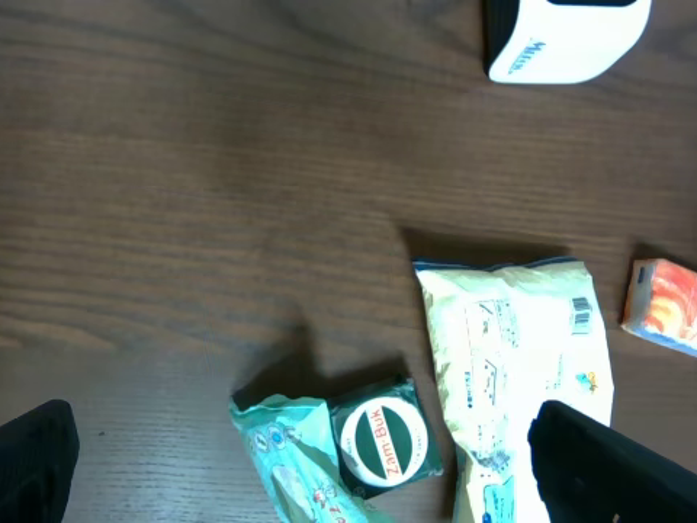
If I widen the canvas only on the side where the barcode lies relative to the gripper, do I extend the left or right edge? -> right
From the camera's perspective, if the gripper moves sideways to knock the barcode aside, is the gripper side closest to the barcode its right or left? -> right
